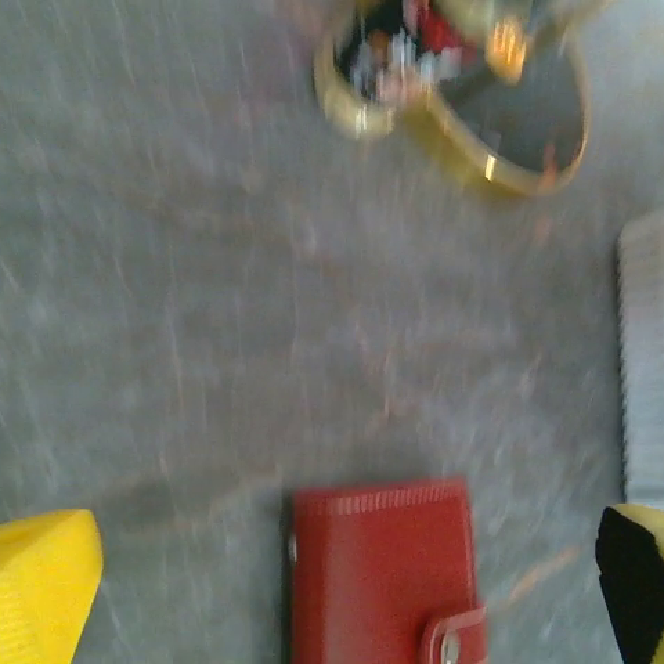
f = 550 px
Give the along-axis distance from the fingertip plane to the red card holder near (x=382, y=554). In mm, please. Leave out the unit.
54

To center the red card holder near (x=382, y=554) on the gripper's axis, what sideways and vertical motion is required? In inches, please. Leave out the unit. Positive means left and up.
(-0.5, -2.5)

